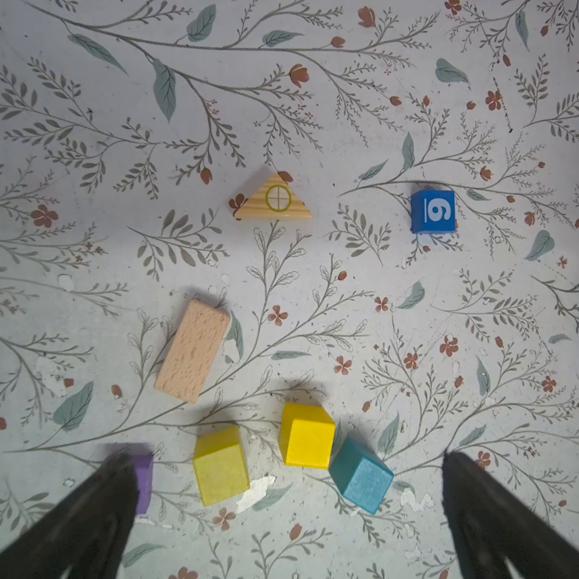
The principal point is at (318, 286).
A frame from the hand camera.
Using the camera's axis convention (x forward, y right, z down), give the vector in cm that goes from the gripper's fingertips to the wooden triangle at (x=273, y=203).
(13.5, -1.4, -10.5)

